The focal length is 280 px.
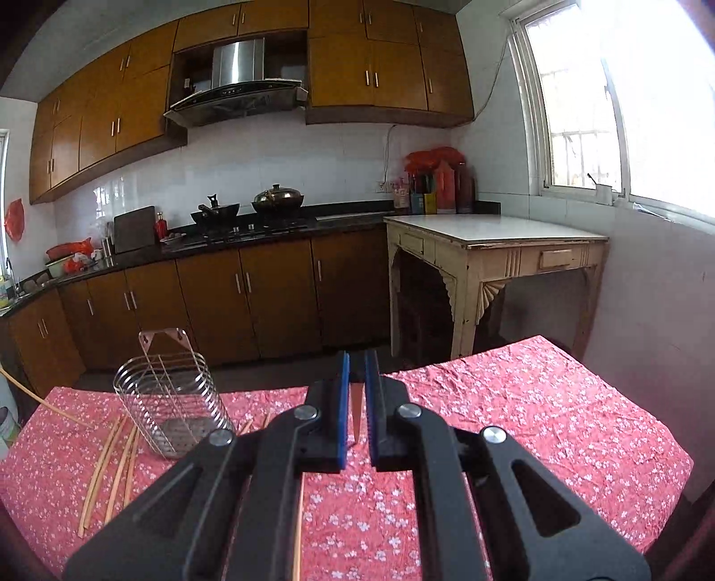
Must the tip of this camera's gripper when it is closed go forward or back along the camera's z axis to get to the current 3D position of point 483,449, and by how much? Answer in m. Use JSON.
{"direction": "back", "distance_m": 0.072}

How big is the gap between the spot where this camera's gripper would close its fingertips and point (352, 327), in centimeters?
140.1

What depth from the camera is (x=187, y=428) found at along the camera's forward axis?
29.0 cm

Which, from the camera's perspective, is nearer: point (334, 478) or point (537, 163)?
point (334, 478)

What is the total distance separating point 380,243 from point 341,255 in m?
0.209

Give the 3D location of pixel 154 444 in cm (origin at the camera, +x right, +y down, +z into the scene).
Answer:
(-27.9, 21.1, 25.7)

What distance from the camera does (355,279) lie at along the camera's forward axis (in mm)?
1427

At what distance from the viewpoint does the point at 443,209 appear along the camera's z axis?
5.286 ft

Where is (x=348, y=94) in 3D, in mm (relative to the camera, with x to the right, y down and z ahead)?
(-44, -1111, 1257)

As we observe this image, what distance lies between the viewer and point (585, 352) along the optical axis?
0.908 metres

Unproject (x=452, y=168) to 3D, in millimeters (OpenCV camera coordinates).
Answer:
(601, -777, 1536)

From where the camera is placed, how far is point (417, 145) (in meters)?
1.778

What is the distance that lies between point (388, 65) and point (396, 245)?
1.148 m

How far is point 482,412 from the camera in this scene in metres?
0.340

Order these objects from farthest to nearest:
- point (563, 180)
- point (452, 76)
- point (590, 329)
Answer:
point (452, 76) > point (563, 180) > point (590, 329)

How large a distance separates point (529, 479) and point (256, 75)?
5.982 feet

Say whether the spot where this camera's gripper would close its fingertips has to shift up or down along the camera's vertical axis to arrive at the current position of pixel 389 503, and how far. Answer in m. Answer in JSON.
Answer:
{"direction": "down", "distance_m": 0.187}

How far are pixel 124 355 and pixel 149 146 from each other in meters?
1.334

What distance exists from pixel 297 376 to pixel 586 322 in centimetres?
141.9

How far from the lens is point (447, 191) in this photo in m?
1.545

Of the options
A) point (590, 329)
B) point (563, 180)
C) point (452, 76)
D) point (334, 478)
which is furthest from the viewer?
point (452, 76)

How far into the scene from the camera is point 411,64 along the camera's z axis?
1247 mm

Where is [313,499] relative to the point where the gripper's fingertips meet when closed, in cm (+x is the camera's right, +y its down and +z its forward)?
(-4.8, 18.9, 10.3)

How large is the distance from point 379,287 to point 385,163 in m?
0.933

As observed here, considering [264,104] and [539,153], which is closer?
[539,153]

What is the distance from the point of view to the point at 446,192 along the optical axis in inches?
60.96
